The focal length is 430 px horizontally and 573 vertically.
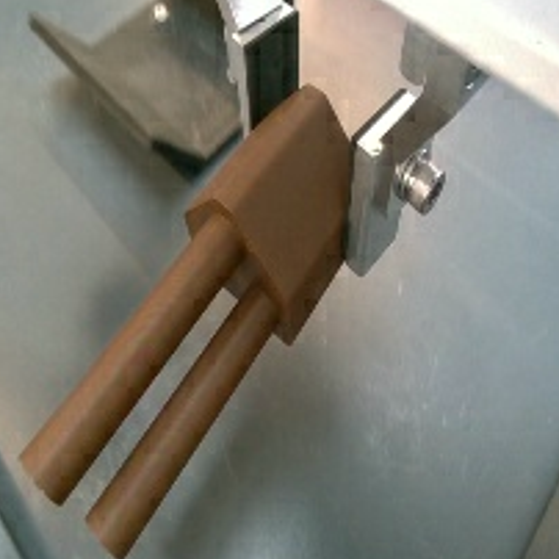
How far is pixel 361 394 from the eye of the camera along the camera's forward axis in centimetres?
19.0

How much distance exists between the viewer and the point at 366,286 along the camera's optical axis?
0.696 ft

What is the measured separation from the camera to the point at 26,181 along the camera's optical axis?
0.255 meters

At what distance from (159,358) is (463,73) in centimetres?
8.1

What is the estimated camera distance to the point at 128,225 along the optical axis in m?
0.237

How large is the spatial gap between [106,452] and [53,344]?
0.052 m

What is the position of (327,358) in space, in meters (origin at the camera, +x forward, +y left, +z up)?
(0.198, -0.022, -0.027)

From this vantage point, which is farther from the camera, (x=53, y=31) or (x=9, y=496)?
(x=53, y=31)

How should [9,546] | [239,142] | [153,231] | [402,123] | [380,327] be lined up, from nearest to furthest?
[402,123], [9,546], [380,327], [153,231], [239,142]

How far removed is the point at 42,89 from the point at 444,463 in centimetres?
29.3

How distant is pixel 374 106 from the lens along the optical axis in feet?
0.870

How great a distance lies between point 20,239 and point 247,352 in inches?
7.16

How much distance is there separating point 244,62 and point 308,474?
0.121 metres

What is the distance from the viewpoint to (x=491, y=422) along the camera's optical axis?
181 mm

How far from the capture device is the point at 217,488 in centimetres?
17.7

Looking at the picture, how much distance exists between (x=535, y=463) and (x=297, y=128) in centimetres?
14.4

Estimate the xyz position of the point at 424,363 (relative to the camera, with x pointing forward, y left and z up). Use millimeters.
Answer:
(194, -66, -29)

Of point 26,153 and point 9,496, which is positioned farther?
point 26,153

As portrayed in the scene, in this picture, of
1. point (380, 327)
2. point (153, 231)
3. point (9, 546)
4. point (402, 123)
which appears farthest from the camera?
point (153, 231)

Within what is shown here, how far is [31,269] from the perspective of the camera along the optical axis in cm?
22.8

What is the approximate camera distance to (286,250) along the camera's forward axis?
0.116m

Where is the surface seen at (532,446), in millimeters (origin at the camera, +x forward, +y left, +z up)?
(175, -106, -53)

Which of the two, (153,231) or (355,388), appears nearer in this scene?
(355,388)
